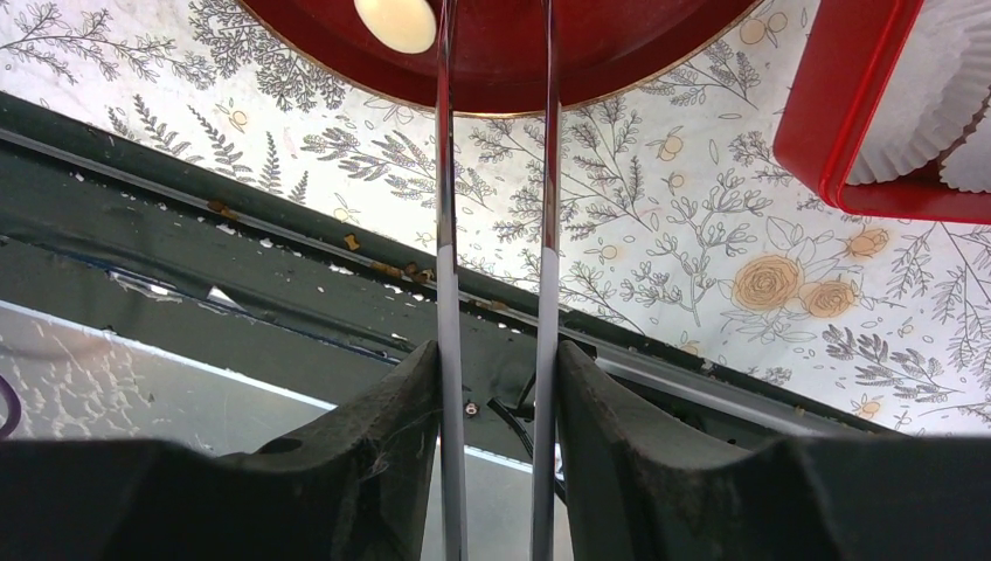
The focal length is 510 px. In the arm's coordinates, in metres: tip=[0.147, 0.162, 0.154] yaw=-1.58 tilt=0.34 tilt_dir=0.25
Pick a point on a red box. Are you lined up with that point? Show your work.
Red box: pixel (861, 28)
Going straight down, the gripper lands at: (524, 176)
Offset right in the image ≈ 0.132 m
Offset up in the image ≈ 0.077 m
Image right, in the arm's axes = (cos(yaw), sin(yaw)) = (cos(-1.58), sin(-1.58)) = (-0.009, -1.000)
Image up, in the arm's axes = (-sin(yaw), cos(yaw)) = (1.000, -0.009)
Move = offset right × image right + offset up × image up = 0.132 × (-0.009, -1.000) + 0.077 × (1.000, -0.009) = (0.076, -0.133) m
Goal = tip + move = (0.147, 0.162) + (0.076, -0.133) = (0.223, 0.029) m
Distance to move = √(0.076² + (-0.133)²) = 0.153 m
Lined up (within 0.02 m)? 0.153 ≥ 0.02, so no
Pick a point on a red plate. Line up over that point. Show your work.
Red plate: pixel (628, 37)
Going straight down, the gripper lands at: (524, 176)
Offset right in the image ≈ 0.047 m
Offset up in the image ≈ 0.069 m
Image right, in the arm's axes = (cos(yaw), sin(yaw)) = (cos(-1.58), sin(-1.58)) = (-0.009, -1.000)
Image up, in the arm's axes = (-sin(yaw), cos(yaw)) = (1.000, -0.009)
Move = offset right × image right + offset up × image up = 0.047 × (-0.009, -1.000) + 0.069 × (1.000, -0.009) = (0.069, -0.048) m
Goal = tip + move = (0.147, 0.162) + (0.069, -0.048) = (0.216, 0.114) m
Distance to move = √(0.069² + (-0.048)²) = 0.084 m
Lined up before the move (within 0.02 m)? 0.084 ≥ 0.02, so no
